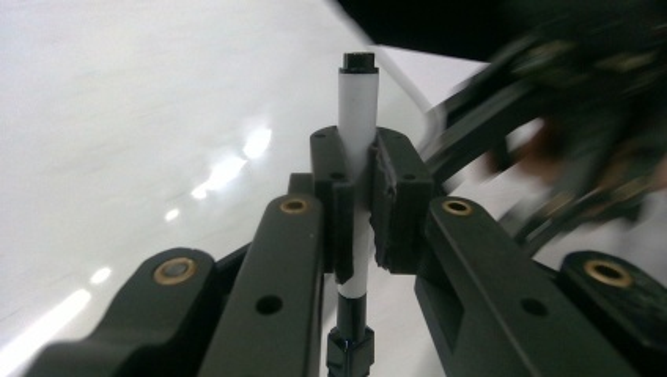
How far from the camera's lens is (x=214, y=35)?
25.3 centimetres

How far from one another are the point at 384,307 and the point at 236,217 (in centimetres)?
12.2

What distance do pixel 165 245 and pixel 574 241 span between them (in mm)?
297

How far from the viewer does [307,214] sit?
0.248 ft

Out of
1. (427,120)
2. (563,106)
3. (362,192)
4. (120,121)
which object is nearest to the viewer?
(362,192)

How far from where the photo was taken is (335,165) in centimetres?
9.1

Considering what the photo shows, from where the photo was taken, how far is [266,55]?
0.27 m

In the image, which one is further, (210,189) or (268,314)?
(210,189)

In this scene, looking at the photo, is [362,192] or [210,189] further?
[210,189]

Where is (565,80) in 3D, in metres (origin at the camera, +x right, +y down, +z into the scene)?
(0.096, -0.045, 0.141)

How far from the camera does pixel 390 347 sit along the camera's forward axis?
225 millimetres

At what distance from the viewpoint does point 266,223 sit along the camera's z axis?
0.07 meters

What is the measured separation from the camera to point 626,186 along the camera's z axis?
14.0cm

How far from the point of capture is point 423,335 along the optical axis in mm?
228

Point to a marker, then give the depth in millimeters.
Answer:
[357,95], 100 millimeters

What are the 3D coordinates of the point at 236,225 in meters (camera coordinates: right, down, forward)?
(-0.061, 0.023, 0.215)

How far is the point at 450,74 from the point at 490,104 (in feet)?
1.06

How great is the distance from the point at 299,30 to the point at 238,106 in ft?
0.33
